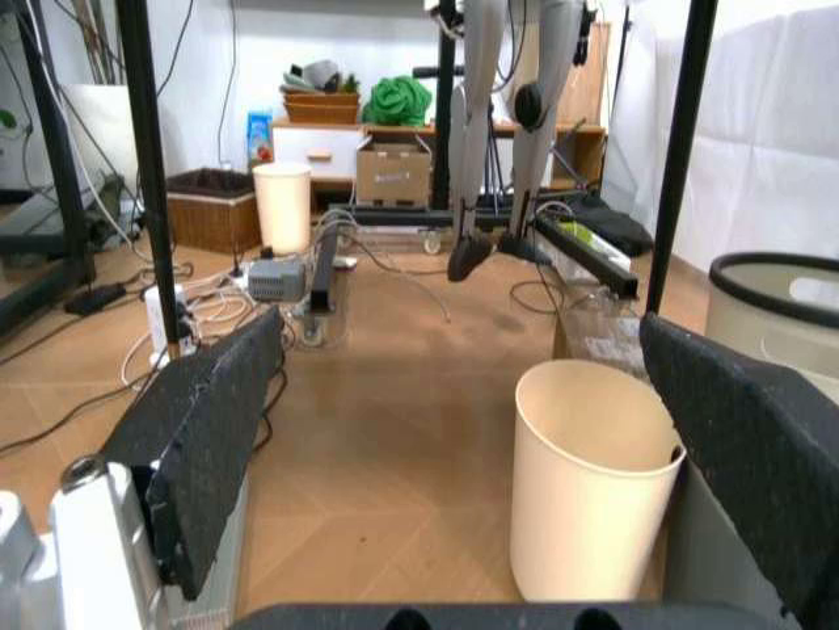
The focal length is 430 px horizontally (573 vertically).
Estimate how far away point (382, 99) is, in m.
2.162
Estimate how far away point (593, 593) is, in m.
0.561
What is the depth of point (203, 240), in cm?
183.8
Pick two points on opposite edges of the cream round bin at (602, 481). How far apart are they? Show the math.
True size ≈ 19.5 cm
Edges: (514, 479), (671, 484)
Size in the image = √((671 − 514)² + (484 − 479)²) = 157 px
